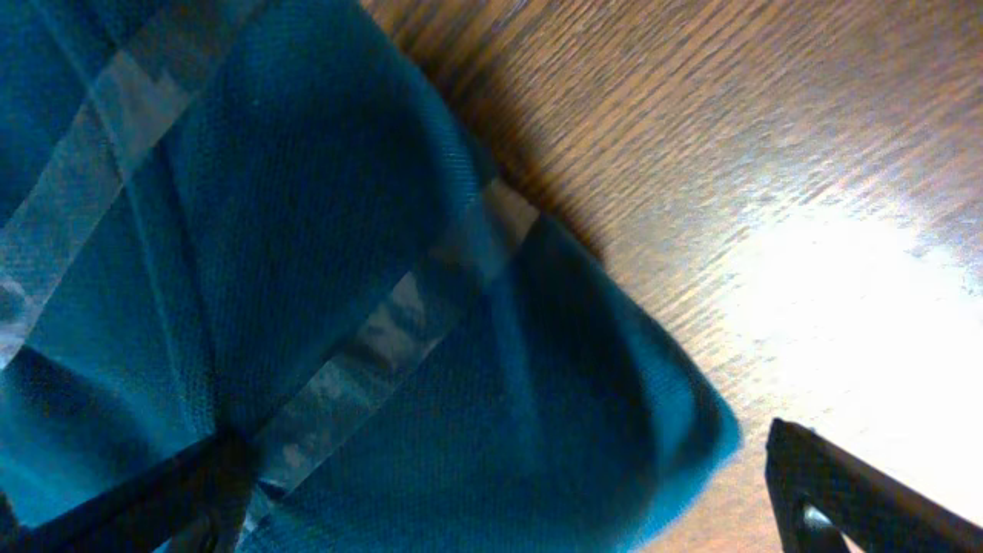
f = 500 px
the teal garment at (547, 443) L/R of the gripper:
right
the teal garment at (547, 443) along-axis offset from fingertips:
0.027 metres
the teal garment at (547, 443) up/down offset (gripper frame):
0.022 metres down
